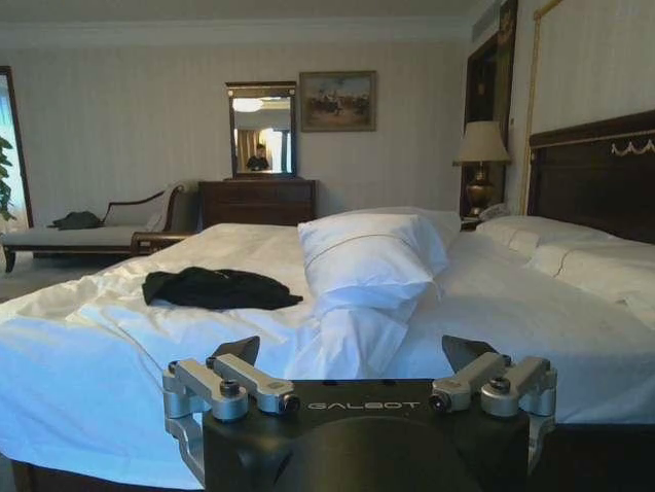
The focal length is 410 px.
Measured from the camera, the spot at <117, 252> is 3.84 meters away.
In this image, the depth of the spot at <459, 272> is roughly 1.55 meters.
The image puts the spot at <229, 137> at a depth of 4.29 meters.
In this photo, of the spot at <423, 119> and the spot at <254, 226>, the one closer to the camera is the spot at <254, 226>.
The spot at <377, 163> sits 4.29 meters from the camera.
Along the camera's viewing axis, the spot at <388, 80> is 4.14 meters out.
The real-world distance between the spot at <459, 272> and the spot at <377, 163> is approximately 2.91 meters.
